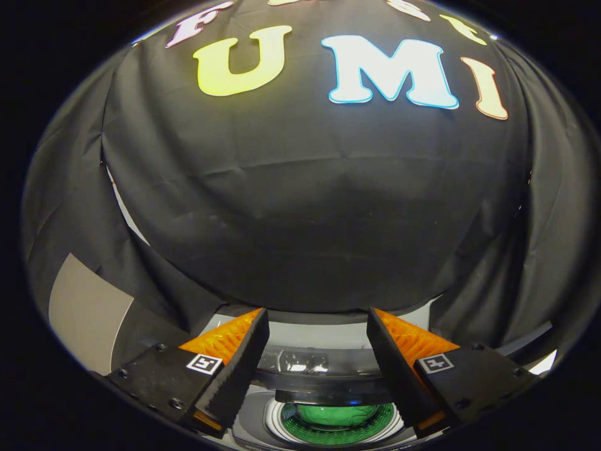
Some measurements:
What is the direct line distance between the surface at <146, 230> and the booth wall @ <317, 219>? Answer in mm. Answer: 745 mm
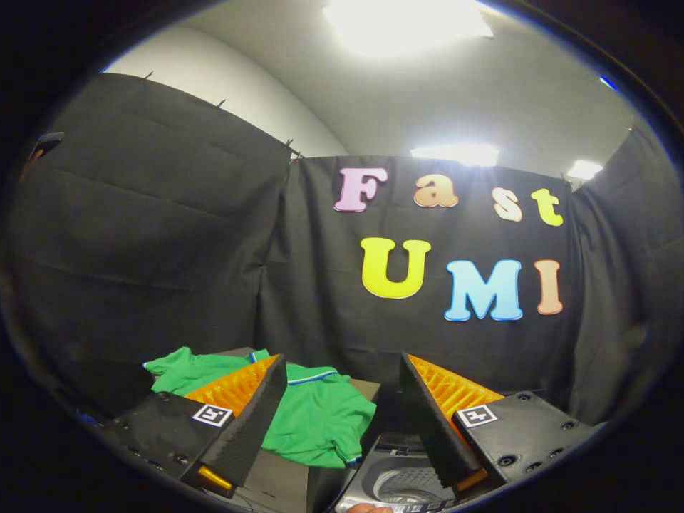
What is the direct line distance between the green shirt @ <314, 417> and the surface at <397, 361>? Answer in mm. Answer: 714 mm
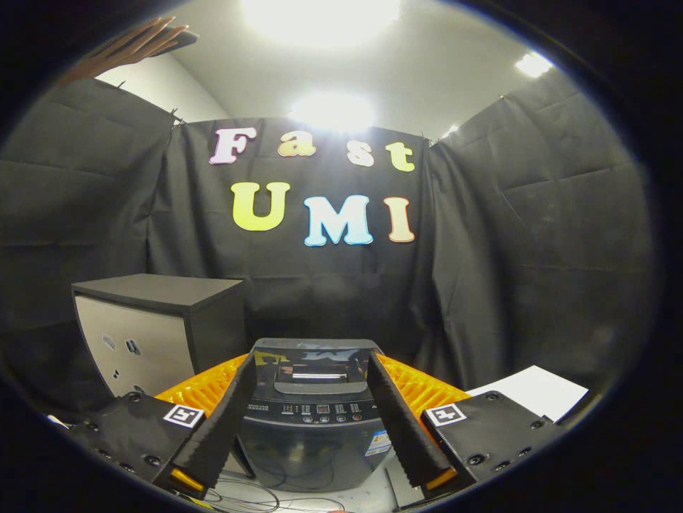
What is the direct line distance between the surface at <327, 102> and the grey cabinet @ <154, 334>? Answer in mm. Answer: 2738 mm
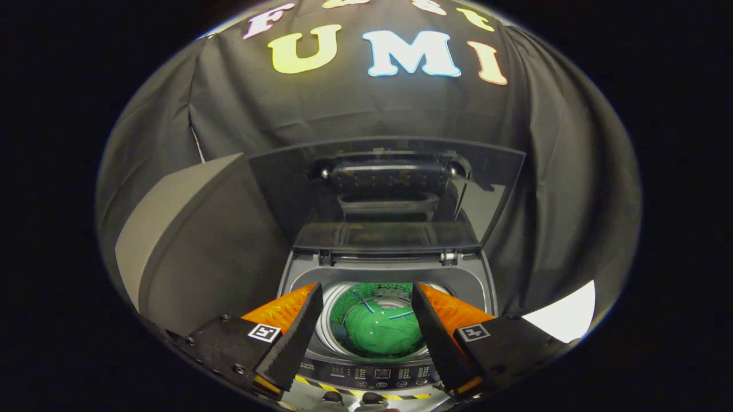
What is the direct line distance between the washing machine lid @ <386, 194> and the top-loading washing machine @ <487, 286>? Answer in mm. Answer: 242 mm
